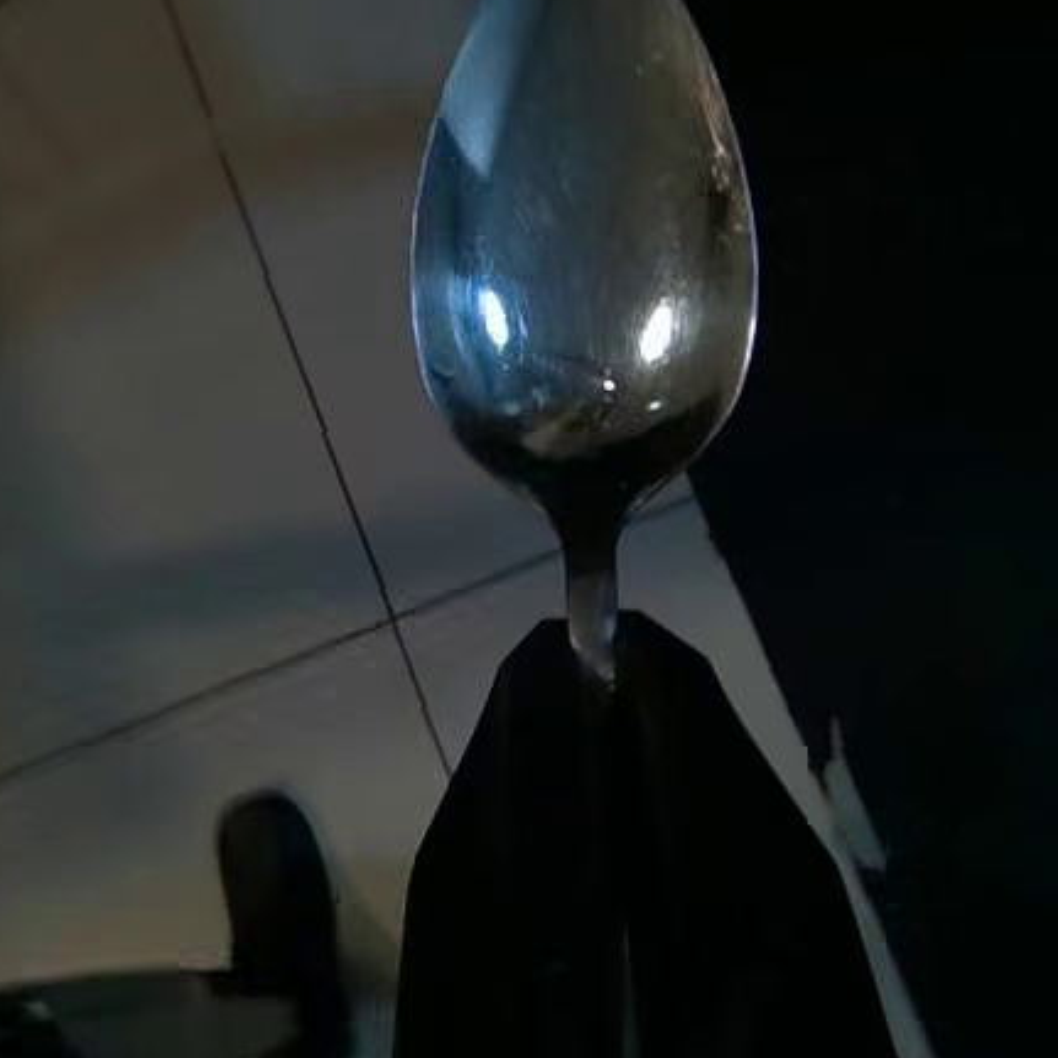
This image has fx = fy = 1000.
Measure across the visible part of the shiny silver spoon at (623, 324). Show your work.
Actual size ≈ 4.2 cm
Edge pixels: (416, 324), (752, 324)
Size in the image = 752 - 416 = 336 px
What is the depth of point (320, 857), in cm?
66.4
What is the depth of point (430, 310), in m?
0.125
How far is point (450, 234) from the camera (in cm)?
11.9
